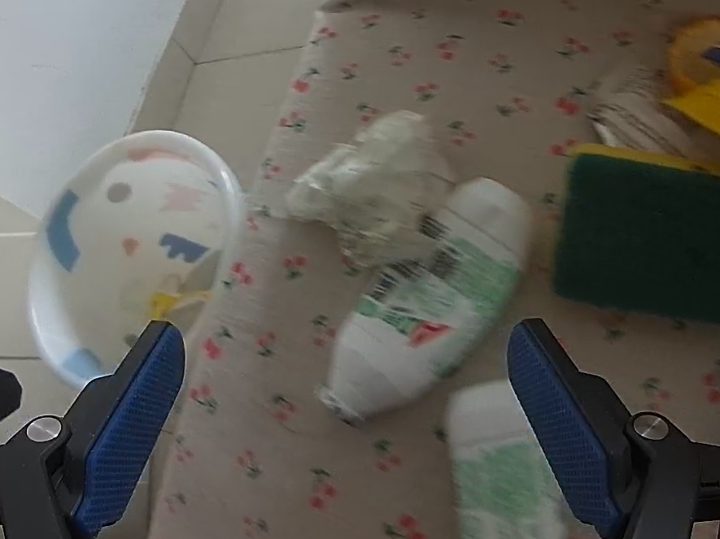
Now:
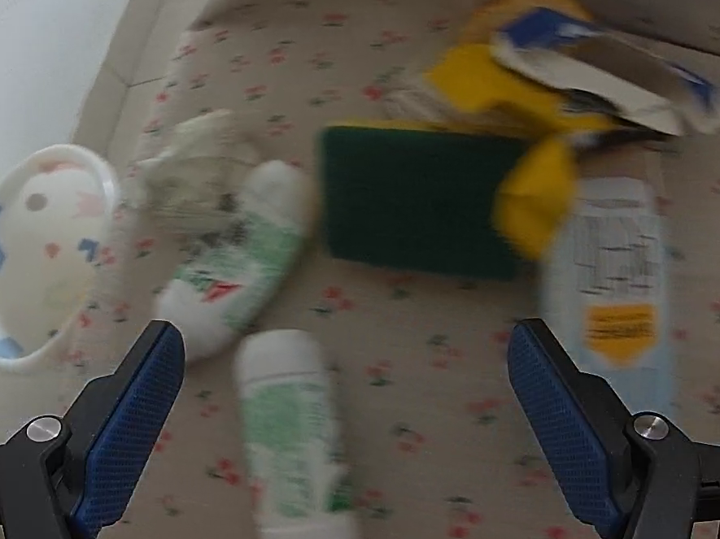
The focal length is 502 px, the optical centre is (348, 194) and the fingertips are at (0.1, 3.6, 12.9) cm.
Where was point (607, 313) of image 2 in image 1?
out of view
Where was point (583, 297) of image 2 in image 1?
out of view
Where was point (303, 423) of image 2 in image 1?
[536, 485]
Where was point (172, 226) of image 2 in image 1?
[371, 255]
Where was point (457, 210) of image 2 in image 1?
[711, 257]
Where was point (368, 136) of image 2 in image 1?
[626, 170]
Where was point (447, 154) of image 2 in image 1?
[709, 197]
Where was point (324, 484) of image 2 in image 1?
out of view
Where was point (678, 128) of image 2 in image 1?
out of view
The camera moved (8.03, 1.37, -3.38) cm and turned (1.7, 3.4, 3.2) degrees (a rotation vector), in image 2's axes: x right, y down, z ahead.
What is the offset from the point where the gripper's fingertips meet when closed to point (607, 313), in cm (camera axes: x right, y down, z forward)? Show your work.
Match in image 1: out of view, so can't triangulate
Estimated depth ≈ 15.9 cm
Right of the camera ≈ 9.3 cm
Down from the camera ≈ 4.2 cm
From the fingertips = (right, down, depth) - fingertips = (9.3, 4.2, 15.9) - (0.1, 3.6, 12.9) = (9.2, 0.6, 3.0) cm
Would closing now pinch that exact spot? no
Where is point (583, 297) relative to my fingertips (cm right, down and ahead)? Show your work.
Match in image 1: out of view, so can't triangulate
Estimated depth ≈ 16.3 cm
Right of the camera ≈ 8.4 cm
Down from the camera ≈ 3.7 cm
From the fingertips = (right, down, depth) - fingertips = (8.4, 3.7, 16.3) - (0.1, 3.6, 12.9) = (8.3, 0.1, 3.4) cm
Would closing now pinch that exact spot? no
